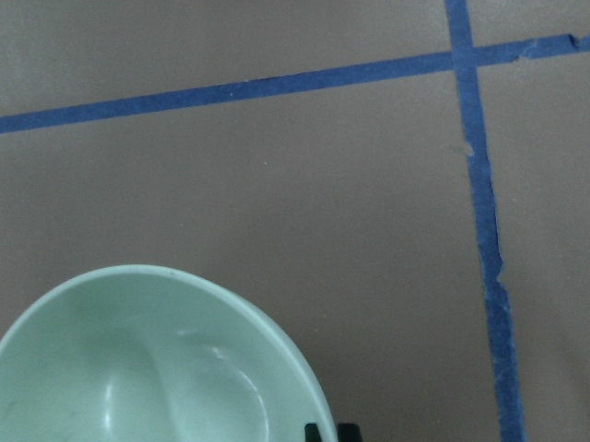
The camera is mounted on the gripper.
For this image, determine the depth of the spot at pixel (413, 172). In millimeters, please. -> approximately 197 mm
For this image, determine the depth of the spot at pixel (537, 273). In millimeters, please. -> approximately 182 mm
For this image, determine the depth of the spot at pixel (521, 351). In millimeters, please. -> approximately 179 mm
For this image, determine the depth of the spot at pixel (223, 88). In millimeters, please. -> approximately 219 mm
For this image, determine the depth of the spot at pixel (396, 71). In millimeters, please. -> approximately 205 mm
